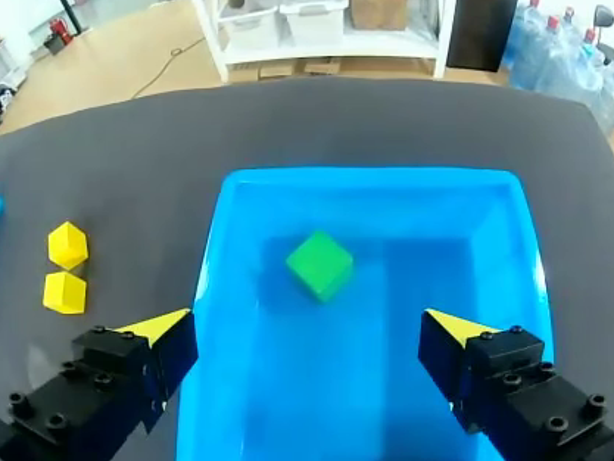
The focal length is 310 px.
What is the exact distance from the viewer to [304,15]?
109.6 cm

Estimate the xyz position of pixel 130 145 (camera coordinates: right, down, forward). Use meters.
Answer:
(-0.203, -0.093, 0.306)

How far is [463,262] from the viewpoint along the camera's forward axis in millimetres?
195

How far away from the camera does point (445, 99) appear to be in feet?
0.892

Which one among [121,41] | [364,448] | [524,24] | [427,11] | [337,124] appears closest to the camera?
[364,448]

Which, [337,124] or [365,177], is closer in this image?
[365,177]

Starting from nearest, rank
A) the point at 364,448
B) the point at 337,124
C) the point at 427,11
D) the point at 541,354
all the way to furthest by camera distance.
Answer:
the point at 541,354
the point at 364,448
the point at 337,124
the point at 427,11

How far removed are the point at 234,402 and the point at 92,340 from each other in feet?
0.388

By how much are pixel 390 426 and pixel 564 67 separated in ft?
4.323

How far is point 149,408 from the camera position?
0.233ft

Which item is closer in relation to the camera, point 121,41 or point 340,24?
point 340,24

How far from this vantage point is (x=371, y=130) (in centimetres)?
26.4

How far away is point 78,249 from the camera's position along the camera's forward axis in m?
0.236

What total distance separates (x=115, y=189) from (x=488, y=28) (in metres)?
1.551

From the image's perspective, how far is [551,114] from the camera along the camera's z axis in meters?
0.248

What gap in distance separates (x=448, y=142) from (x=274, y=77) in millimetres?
1339

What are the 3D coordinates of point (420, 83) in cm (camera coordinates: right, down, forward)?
(11.8, -15.3, 28.4)

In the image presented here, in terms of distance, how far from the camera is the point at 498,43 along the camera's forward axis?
42.65 inches

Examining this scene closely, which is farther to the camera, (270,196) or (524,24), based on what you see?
(524,24)

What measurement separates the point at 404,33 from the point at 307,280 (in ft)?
4.934

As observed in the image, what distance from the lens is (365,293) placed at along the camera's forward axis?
0.197 meters

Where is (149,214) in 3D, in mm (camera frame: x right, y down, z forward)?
(-144, -13, 258)

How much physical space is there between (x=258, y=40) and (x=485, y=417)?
5.003 feet
